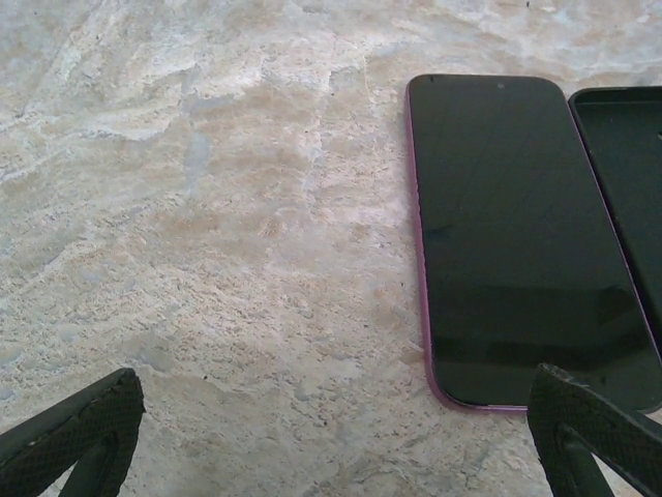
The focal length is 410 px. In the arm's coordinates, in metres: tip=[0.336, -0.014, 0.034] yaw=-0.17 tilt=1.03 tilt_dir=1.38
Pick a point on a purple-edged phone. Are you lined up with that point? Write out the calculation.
Purple-edged phone: at (517, 239)
Going straight down, the gripper lands at: (331, 412)
Error right in the picture ≈ 0.065 m
Error up in the picture ≈ 0.056 m
Picture right, in the arm's axes = (cos(yaw), sin(yaw)) = (cos(-0.17), sin(-0.17)) = (0.986, -0.169)
Picture up, in the arm's axes = (-sin(yaw), cos(yaw)) = (0.169, 0.986)
Move = error right × picture right + error up × picture up = 0.065 × (0.986, -0.169) + 0.056 × (0.169, 0.986) = (0.074, 0.044) m
New position = tip + move = (0.336, -0.014) + (0.074, 0.044) = (0.410, 0.030) m
Distance to move = √(0.074² + 0.044²) = 0.086 m
Lined up (within 0.02 m)? 0.086 ≥ 0.02, so no
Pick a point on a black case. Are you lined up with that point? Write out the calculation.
Black case: at (632, 176)
Going straight down, the gripper lands at: (331, 412)
Error right in the picture ≈ 0.123 m
Error up in the picture ≈ 0.089 m
Picture right, in the arm's axes = (cos(yaw), sin(yaw)) = (cos(-0.17), sin(-0.17)) = (0.986, -0.169)
Picture up, in the arm's axes = (-sin(yaw), cos(yaw)) = (0.169, 0.986)
Move = error right × picture right + error up × picture up = 0.123 × (0.986, -0.169) + 0.089 × (0.169, 0.986) = (0.136, 0.067) m
New position = tip + move = (0.336, -0.014) + (0.136, 0.067) = (0.472, 0.053) m
Distance to move = √(0.136² + 0.067²) = 0.152 m
Lined up (within 0.02 m)? 0.152 ≥ 0.02, so no
